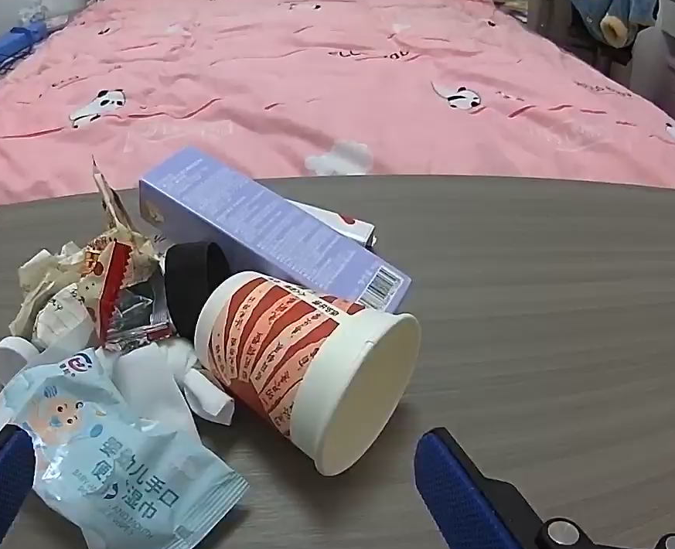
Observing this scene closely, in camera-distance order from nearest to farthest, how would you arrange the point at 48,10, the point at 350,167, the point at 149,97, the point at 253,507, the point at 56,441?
the point at 56,441, the point at 253,507, the point at 350,167, the point at 149,97, the point at 48,10

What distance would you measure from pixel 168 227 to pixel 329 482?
0.16m

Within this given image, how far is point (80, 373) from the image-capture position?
0.580ft

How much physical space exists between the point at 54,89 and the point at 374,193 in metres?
0.76

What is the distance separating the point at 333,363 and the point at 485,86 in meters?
0.70

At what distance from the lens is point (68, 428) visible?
165 mm

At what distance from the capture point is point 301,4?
1.25 metres

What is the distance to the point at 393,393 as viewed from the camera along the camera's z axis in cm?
20.3

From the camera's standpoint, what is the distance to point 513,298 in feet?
0.94

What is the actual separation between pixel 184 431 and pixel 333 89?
595 millimetres

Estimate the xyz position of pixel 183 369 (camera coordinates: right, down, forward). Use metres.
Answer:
(-0.069, 0.043, 0.204)

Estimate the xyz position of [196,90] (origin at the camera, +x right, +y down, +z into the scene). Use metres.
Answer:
(-0.208, -0.291, 0.678)

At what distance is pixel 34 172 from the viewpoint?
0.51m

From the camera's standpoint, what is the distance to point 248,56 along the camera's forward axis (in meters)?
0.82

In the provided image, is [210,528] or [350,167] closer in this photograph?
[210,528]

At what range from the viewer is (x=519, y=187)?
380 mm

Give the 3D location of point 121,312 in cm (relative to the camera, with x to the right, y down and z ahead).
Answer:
(-10.0, 1.7, 20.4)

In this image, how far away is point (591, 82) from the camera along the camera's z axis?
0.94 m

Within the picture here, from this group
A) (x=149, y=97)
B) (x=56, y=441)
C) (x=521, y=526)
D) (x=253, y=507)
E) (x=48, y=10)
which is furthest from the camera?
(x=48, y=10)

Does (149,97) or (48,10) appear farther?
(48,10)

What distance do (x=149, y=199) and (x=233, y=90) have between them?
48.4 cm

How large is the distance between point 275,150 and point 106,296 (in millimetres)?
397

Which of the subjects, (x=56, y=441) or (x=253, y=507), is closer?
(x=56, y=441)
